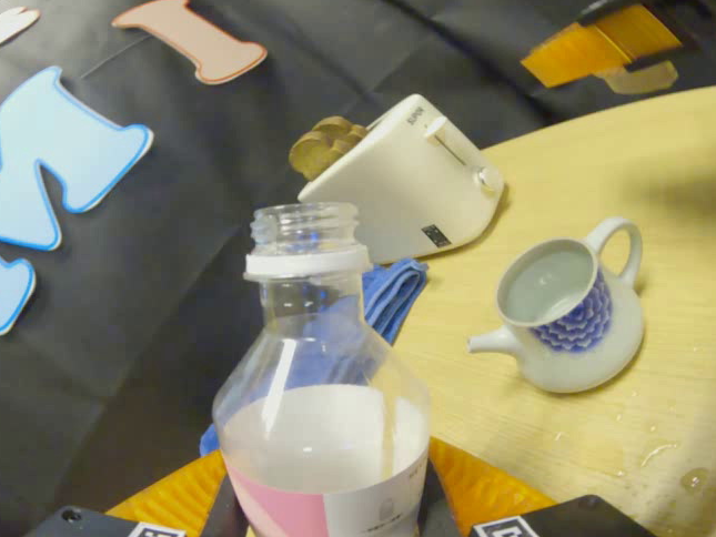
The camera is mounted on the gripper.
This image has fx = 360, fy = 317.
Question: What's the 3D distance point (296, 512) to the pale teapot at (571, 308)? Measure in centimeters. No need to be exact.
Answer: 13 centimeters

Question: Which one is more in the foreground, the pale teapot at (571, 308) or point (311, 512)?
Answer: point (311, 512)

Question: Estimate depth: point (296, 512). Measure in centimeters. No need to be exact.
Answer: 7 centimeters

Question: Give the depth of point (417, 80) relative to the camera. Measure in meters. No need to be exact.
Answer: 0.50 meters

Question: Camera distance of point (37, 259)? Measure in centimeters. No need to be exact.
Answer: 31 centimeters

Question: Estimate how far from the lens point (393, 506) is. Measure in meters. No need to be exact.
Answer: 0.08 meters

